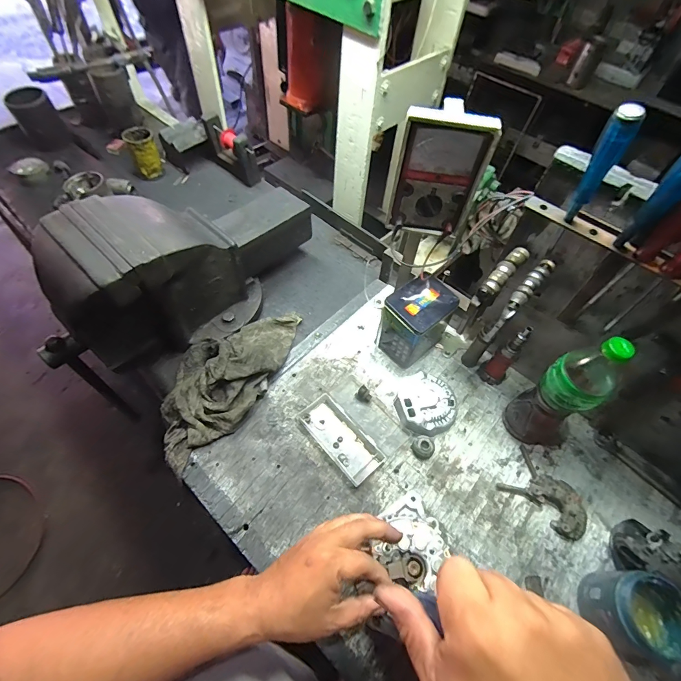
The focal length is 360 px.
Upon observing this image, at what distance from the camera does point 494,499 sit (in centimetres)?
61.1

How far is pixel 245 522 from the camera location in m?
0.571

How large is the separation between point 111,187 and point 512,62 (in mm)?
2311

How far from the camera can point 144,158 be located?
1039 millimetres

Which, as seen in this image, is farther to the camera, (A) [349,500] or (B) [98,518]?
(B) [98,518]

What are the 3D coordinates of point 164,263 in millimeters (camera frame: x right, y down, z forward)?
(-268, -118, 553)

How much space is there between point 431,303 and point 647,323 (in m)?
0.308

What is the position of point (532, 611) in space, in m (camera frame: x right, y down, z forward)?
(0.102, 0.144, 0.193)

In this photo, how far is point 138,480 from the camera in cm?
138.7

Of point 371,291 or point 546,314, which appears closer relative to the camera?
point 546,314

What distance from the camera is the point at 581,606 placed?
20.94 inches

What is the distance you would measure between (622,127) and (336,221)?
702mm

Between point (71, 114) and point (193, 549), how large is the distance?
1.506 meters

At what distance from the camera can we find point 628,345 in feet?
1.480

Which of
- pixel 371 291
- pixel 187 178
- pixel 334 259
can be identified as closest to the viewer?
pixel 371 291

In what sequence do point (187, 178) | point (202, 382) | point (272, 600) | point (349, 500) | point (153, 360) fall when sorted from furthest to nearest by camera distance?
point (187, 178)
point (153, 360)
point (202, 382)
point (349, 500)
point (272, 600)

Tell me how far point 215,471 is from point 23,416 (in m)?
1.395

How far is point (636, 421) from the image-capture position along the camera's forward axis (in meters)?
0.620

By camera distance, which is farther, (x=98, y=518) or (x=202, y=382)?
(x=98, y=518)

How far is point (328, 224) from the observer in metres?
1.013

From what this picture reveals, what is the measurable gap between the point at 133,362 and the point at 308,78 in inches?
36.76

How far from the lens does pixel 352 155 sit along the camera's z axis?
0.977 meters

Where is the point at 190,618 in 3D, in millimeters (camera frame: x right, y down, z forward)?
(-142, 263, 343)
